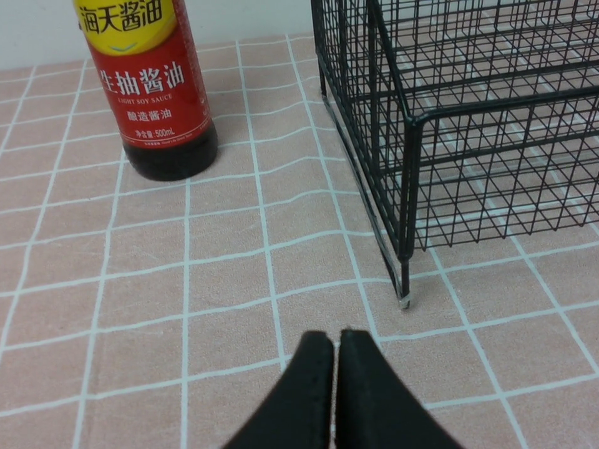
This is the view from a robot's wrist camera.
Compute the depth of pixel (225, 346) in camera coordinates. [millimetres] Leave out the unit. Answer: 315
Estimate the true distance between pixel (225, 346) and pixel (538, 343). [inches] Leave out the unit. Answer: 6.7
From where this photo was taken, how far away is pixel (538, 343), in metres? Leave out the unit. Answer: 0.298
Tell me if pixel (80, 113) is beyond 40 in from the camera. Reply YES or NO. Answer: NO
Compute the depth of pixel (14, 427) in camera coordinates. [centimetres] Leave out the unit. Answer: 29.0
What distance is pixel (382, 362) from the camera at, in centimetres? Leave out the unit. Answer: 9.8
